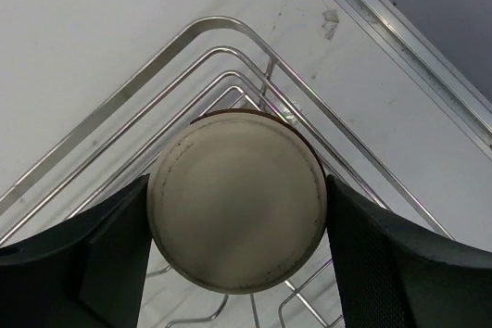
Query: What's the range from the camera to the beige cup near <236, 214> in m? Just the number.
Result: 0.122
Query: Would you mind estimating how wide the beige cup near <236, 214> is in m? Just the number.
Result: 0.060
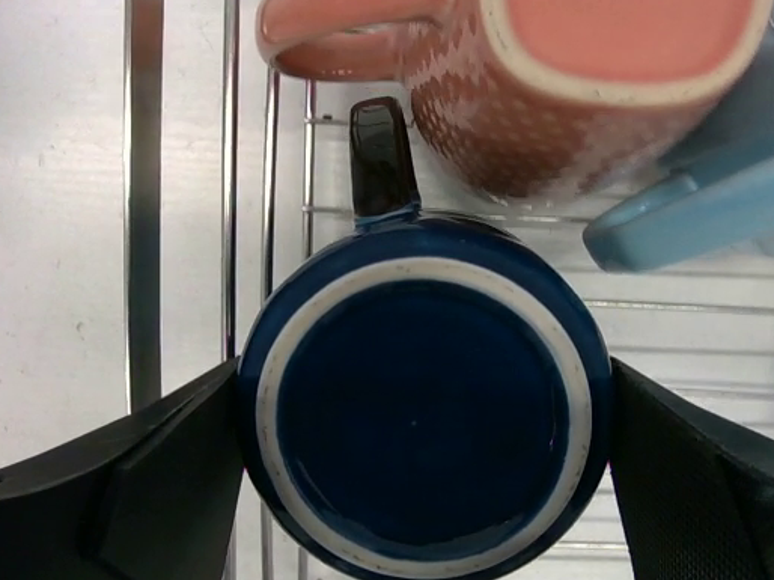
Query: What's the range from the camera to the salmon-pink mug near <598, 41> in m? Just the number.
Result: 0.098
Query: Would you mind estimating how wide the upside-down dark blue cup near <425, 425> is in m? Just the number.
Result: 0.077
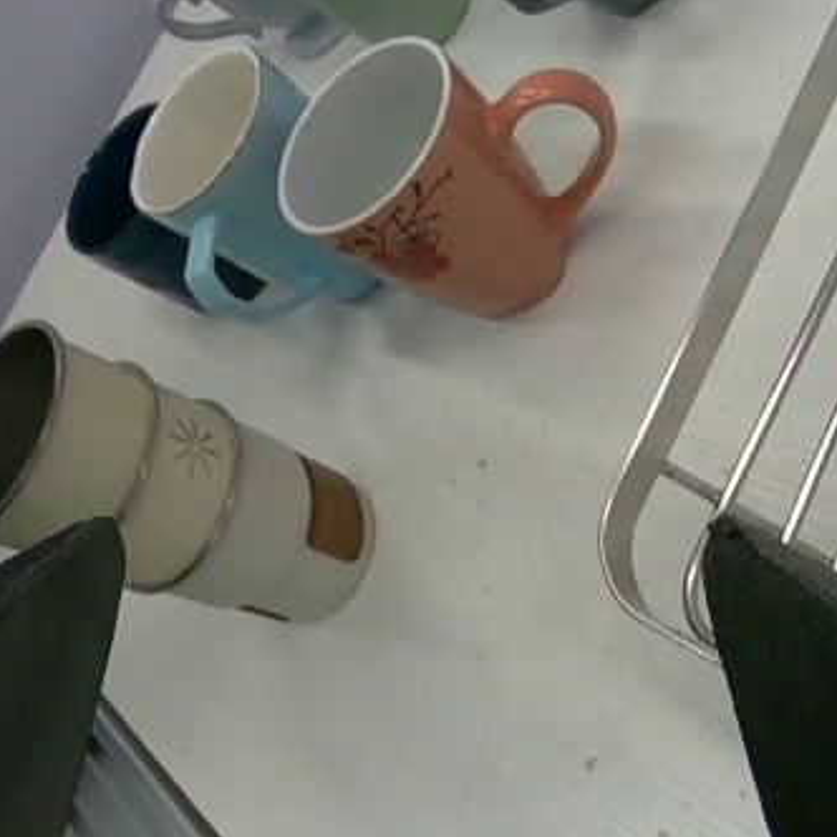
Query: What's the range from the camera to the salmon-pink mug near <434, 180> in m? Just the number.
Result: 0.332
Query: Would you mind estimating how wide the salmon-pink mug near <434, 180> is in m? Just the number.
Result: 0.076
